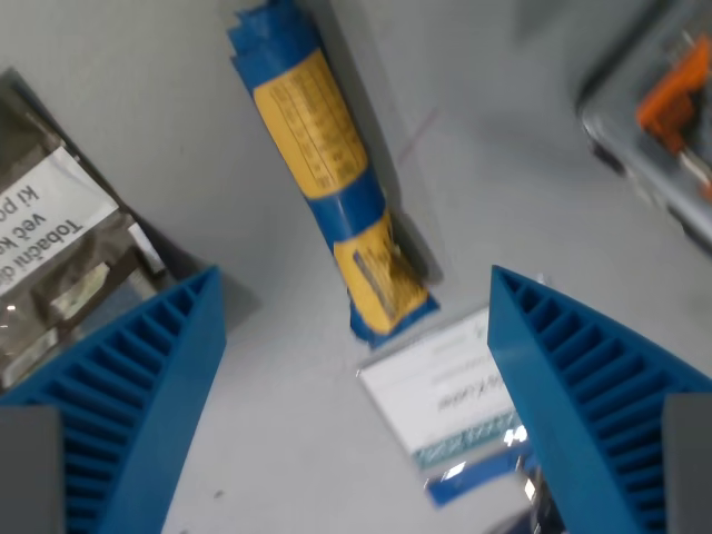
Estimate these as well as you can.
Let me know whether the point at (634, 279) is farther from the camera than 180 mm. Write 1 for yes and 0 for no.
1
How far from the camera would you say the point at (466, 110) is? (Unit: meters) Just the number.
0.294
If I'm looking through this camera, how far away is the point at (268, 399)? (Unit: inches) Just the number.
14.0
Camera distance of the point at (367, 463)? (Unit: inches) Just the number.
14.6
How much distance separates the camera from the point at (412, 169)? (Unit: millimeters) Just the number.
305
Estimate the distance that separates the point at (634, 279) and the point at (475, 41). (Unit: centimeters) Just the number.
13.7
